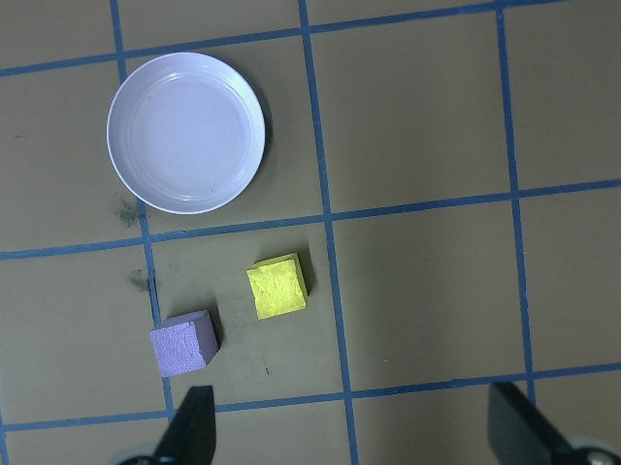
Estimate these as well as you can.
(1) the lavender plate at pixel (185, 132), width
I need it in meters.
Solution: Just about 0.198 m.
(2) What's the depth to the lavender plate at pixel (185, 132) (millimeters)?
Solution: About 578 mm from the camera.
